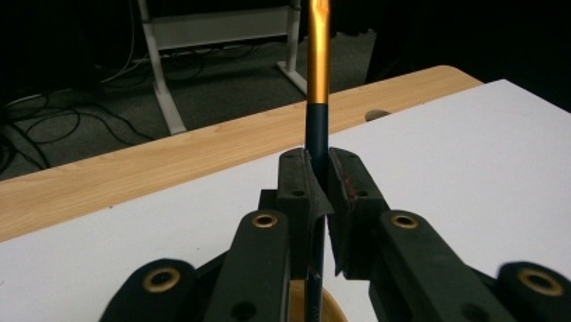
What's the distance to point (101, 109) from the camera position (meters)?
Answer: Around 1.490 meters.
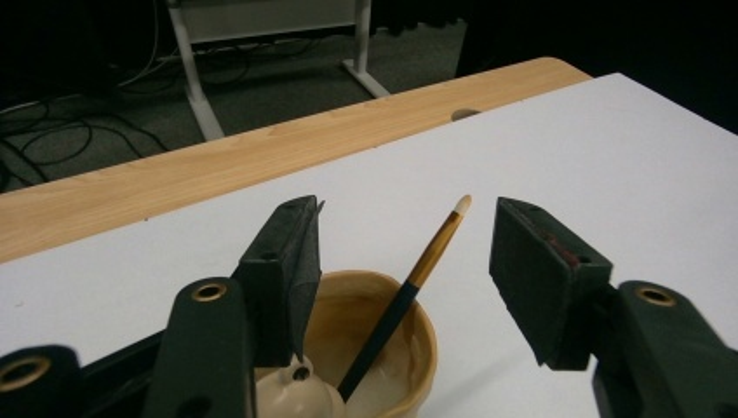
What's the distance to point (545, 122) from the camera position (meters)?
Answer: Around 0.413 meters.
